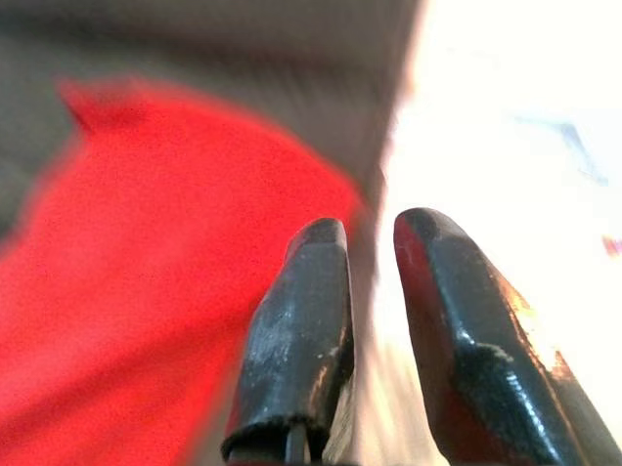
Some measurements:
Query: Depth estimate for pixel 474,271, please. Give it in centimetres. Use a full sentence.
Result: From the viewpoint of this photo, pixel 474,271 is 6.3 centimetres away.
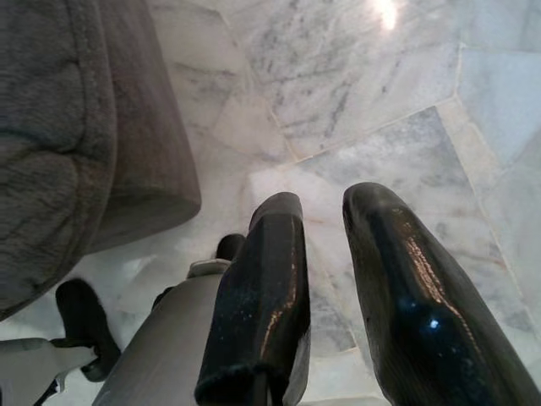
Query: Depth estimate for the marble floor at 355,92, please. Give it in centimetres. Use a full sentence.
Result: From the viewpoint of this photo, the marble floor at 355,92 is 64.4 centimetres away.
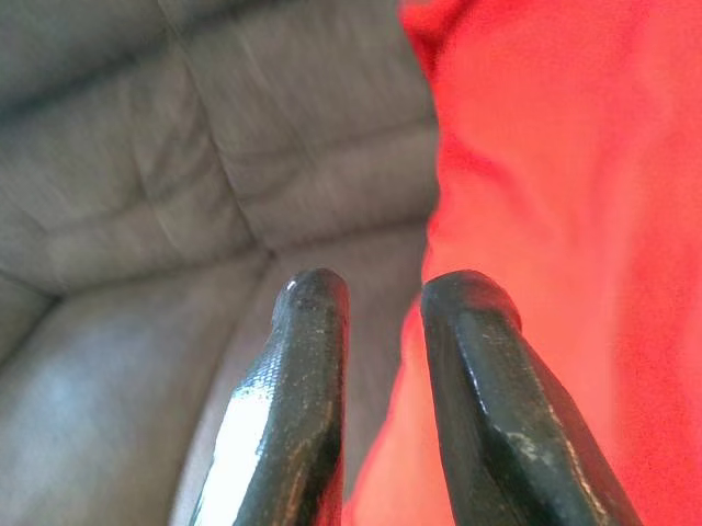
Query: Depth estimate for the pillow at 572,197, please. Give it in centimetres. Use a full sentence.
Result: From the viewpoint of this photo, the pillow at 572,197 is 29.2 centimetres away.
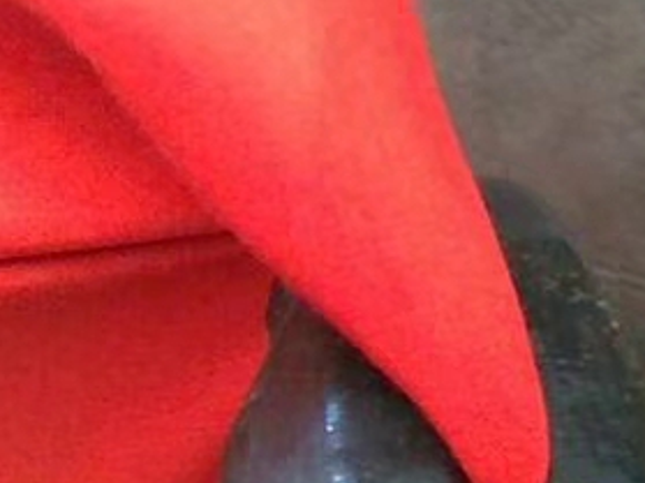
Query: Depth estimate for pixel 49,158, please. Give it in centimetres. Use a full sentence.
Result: From the viewpoint of this photo, pixel 49,158 is 7.9 centimetres away.
